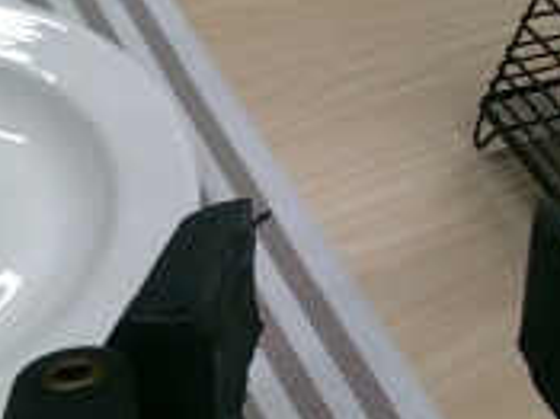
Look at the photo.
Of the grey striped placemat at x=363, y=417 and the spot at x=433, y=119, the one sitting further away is the spot at x=433, y=119.
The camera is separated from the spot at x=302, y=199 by 30.8cm.
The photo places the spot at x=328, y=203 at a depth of 30.8cm.
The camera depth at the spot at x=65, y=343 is 22.6cm.
